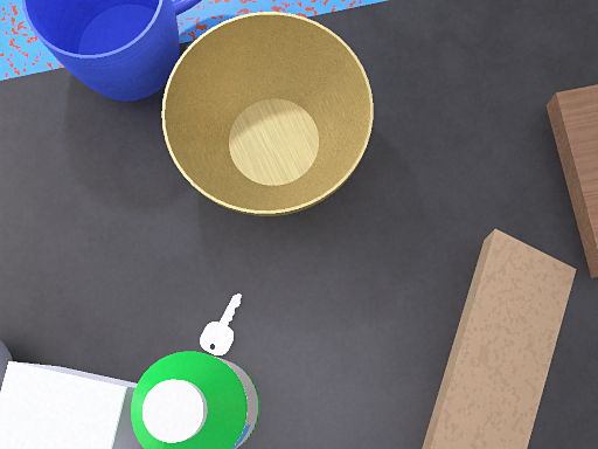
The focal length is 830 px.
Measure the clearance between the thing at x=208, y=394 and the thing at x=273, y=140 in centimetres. 8.8 centimetres
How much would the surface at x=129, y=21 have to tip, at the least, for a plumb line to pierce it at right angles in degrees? 0°
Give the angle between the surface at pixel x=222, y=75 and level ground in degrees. 59°
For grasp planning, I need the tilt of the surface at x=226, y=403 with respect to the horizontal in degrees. 58°
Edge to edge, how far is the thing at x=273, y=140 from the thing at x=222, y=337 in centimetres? 6.0 centimetres
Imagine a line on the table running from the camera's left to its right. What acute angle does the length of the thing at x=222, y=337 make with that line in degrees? 63°
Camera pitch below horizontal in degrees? 78°
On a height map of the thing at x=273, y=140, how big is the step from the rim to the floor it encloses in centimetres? 6.5 centimetres
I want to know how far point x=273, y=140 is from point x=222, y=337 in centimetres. 13.9 centimetres
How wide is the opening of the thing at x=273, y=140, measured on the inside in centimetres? 12.7 centimetres
